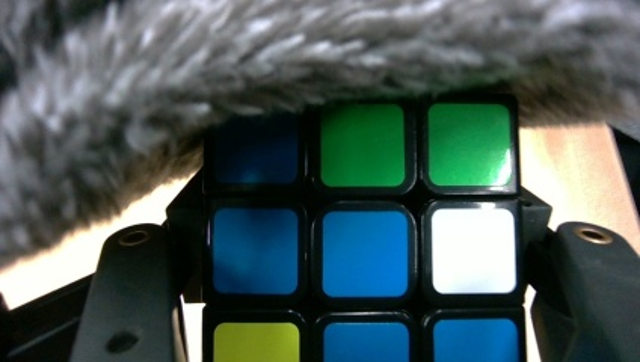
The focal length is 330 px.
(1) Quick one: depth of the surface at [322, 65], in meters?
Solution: About 0.064 meters
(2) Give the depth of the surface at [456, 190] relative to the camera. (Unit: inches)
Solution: About 2.7 inches
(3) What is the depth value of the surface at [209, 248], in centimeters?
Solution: About 7.0 centimeters
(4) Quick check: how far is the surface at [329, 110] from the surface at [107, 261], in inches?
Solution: About 2.1 inches
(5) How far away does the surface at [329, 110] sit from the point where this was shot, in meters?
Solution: About 0.068 meters
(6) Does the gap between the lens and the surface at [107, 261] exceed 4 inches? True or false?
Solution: False
